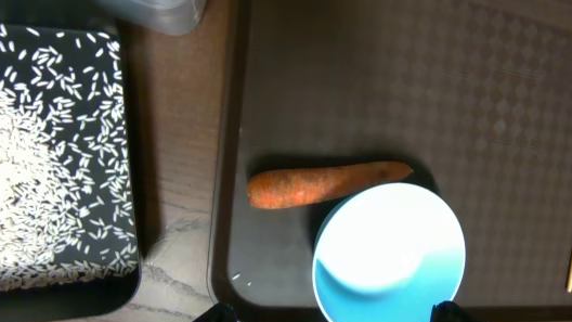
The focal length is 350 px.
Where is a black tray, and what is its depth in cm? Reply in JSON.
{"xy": [449, 86], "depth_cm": 30.1}
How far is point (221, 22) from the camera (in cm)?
24.8
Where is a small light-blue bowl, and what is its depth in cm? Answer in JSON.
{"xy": [388, 260], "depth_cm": 30.5}
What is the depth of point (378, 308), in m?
0.298
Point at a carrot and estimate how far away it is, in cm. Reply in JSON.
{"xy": [282, 189], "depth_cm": 24.5}
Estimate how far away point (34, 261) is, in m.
0.233
